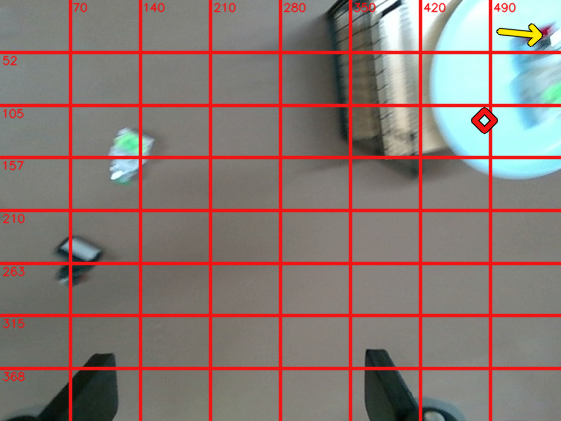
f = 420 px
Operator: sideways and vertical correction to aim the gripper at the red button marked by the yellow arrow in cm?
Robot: 23.8 right and 18.5 up
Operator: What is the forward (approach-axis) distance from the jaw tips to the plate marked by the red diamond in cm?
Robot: 22.4
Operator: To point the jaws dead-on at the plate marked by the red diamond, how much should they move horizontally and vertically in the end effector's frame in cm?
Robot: 20.3 right and 11.6 up
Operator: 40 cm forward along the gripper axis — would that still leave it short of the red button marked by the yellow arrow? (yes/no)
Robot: no
